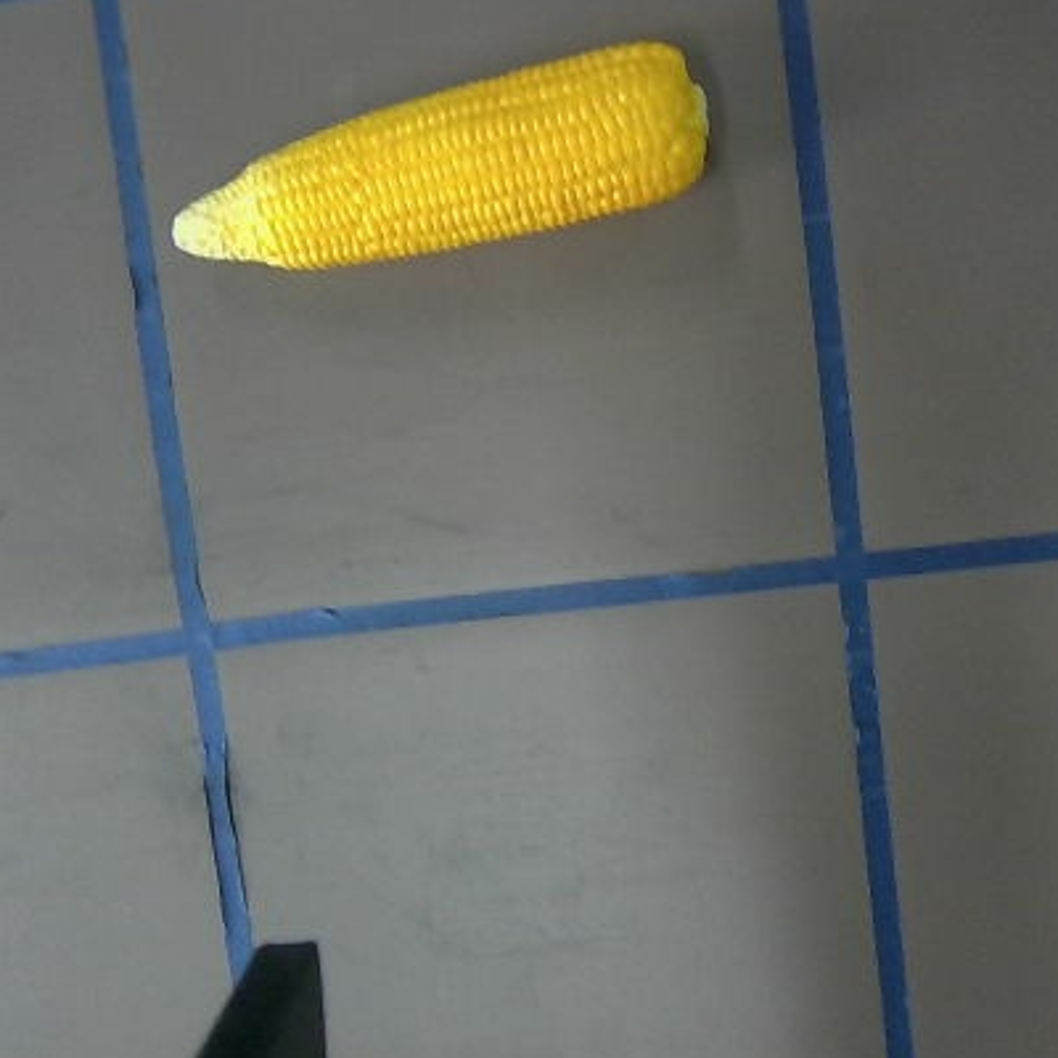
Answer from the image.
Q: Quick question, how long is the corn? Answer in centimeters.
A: 18.2
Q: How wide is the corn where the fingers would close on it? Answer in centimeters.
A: 4.7
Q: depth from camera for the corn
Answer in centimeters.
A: 38.0
